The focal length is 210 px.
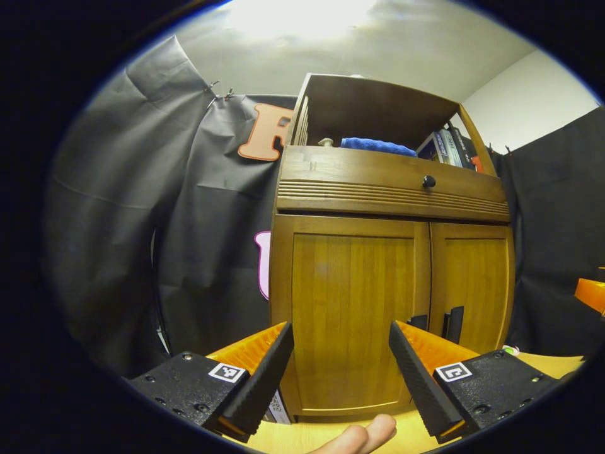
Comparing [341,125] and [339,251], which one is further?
[341,125]

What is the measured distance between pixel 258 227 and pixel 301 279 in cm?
40.7

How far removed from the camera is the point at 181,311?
0.475 meters

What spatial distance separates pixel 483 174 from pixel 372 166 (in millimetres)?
297

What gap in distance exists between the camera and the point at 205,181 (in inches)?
23.41

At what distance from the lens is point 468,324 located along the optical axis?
0.249m

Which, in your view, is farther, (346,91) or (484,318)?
(346,91)

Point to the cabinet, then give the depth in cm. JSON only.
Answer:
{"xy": [390, 253], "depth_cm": 29.3}

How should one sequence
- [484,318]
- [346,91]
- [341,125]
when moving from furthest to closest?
[341,125], [346,91], [484,318]

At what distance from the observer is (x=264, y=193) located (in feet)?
2.247

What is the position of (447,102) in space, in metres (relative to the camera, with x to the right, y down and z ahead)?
(0.464, -0.505, 0.428)

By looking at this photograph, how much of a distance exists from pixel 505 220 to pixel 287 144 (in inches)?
20.61

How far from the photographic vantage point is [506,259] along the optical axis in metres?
0.270

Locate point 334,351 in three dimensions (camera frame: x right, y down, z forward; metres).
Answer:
(0.041, 0.226, 0.263)

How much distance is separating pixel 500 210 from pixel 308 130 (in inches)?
28.07

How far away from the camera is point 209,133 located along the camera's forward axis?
2.084 ft

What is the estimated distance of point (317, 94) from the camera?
53.0 cm

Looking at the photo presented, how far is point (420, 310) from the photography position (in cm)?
26.7
